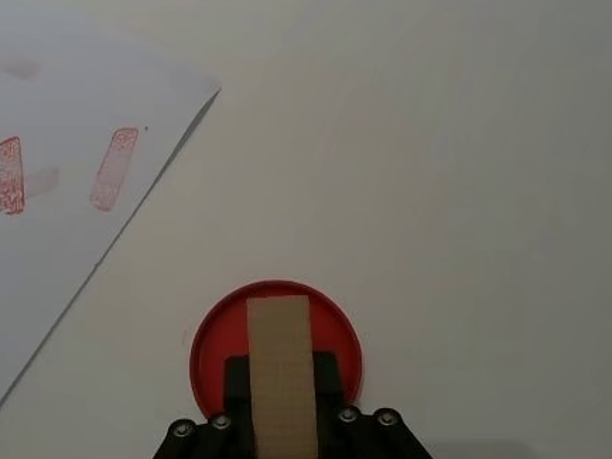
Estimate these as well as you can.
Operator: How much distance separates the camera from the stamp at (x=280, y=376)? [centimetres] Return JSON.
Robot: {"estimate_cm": 15.4}
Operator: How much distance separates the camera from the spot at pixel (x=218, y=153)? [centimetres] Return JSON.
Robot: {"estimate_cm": 25.2}
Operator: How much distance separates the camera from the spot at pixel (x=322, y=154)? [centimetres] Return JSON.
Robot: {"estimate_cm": 25.0}
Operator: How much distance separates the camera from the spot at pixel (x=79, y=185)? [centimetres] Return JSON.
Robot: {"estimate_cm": 24.7}
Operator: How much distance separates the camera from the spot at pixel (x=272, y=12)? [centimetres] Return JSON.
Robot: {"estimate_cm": 28.2}
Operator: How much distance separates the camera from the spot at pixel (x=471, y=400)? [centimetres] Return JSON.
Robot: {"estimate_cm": 20.8}
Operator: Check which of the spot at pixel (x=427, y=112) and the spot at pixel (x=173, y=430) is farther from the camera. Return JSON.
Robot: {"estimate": "spot at pixel (x=427, y=112)"}
